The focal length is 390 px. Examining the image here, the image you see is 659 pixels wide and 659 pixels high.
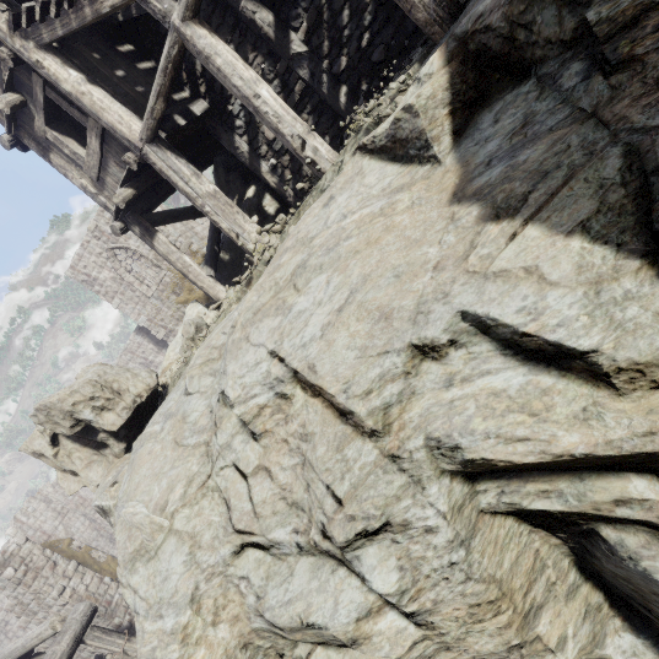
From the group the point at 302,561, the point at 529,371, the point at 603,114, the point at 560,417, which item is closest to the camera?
the point at 560,417

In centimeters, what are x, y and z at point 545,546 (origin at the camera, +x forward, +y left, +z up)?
(331, -174, -176)

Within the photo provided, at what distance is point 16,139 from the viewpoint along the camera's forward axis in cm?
822

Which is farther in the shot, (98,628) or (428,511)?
(98,628)

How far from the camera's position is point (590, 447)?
2.40 meters

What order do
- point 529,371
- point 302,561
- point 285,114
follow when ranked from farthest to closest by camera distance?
point 285,114, point 302,561, point 529,371

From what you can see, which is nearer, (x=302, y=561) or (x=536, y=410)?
(x=536, y=410)

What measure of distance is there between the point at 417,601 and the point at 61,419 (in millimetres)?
6672

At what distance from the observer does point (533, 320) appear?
2542 millimetres

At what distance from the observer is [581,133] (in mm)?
3012

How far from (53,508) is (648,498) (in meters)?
31.8

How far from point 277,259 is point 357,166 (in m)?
1.45

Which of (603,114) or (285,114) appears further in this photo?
(285,114)

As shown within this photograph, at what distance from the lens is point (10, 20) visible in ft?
20.8

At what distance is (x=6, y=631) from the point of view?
26.2 meters

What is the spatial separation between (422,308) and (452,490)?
55.5 inches

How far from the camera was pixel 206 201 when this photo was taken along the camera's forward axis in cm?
752

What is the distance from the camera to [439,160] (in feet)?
12.6

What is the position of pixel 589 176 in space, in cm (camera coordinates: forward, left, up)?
(283, -178, 106)

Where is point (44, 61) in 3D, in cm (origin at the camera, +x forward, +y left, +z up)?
(666, 507, 476)

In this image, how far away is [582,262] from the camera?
258cm

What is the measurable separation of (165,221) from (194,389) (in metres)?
5.81

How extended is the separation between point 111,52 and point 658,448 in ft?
33.9
